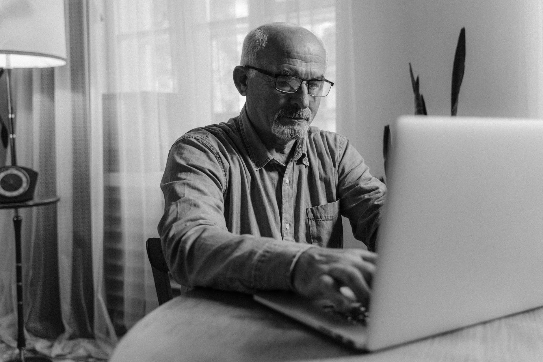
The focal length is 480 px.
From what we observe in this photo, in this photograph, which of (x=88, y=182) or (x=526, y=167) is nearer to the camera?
(x=526, y=167)

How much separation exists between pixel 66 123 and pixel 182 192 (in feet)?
5.85

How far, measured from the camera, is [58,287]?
8.64 ft

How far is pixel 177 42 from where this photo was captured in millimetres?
2340

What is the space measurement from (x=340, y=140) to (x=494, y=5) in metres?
0.94

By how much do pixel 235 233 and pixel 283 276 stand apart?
0.60 meters

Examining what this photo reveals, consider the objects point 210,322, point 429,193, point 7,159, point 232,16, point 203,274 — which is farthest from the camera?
point 7,159

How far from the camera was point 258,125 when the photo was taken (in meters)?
1.44

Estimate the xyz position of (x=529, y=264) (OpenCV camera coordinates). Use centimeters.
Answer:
(35, 11, 66)

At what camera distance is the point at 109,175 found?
8.29 feet

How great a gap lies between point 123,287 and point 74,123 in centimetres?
90

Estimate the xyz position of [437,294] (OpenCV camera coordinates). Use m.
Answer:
(0.19, 0.13, 0.56)

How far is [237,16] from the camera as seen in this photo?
2.23 meters

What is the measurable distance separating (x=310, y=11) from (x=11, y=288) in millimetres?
2165

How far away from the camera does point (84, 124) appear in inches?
100

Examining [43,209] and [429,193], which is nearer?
[429,193]

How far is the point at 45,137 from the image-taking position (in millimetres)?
2592

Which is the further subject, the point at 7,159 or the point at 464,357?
the point at 7,159

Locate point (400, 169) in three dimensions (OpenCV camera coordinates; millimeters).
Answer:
(132, -12, 494)

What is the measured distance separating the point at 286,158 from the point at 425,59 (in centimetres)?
103

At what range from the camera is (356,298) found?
62 centimetres

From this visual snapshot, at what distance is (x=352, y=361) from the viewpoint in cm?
54

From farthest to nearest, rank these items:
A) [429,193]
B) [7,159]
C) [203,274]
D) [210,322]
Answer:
[7,159]
[203,274]
[210,322]
[429,193]
